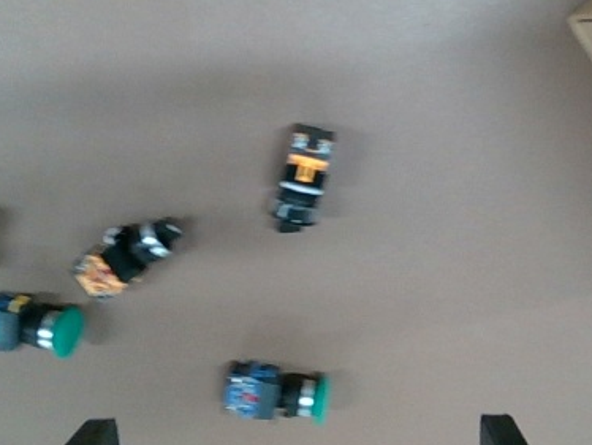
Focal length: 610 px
Q1. How far away does the spot at pixel [500, 428] sit from the point where this was shot? Use cm. Return JSON.
A1. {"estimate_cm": 13.7}

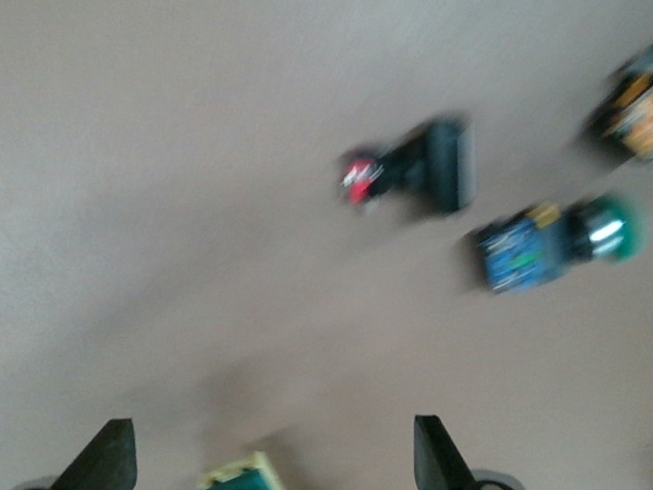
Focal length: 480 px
Q2. How far away does the spot at pixel [377, 16] sit from the point where this was shot? Use cm. Return JSON.
A2. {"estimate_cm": 24.9}

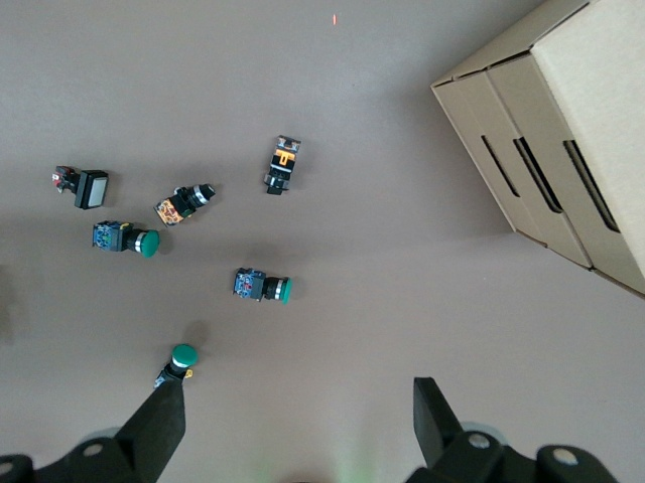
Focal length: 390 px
Q3. How far away does the spot at pixel [548, 179] sit from the point where this was shot? Use cm. Return JSON.
A3. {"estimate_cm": 36.2}

